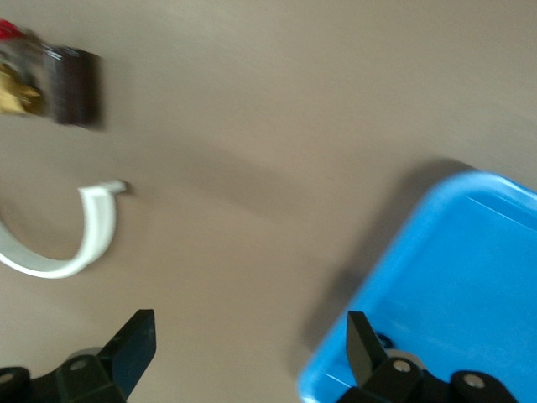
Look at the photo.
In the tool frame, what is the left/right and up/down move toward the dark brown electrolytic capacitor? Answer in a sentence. Move 0.153 meters to the left and 0.165 meters up to align with the dark brown electrolytic capacitor.
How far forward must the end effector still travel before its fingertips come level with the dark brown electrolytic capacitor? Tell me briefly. Still 0.112 meters.
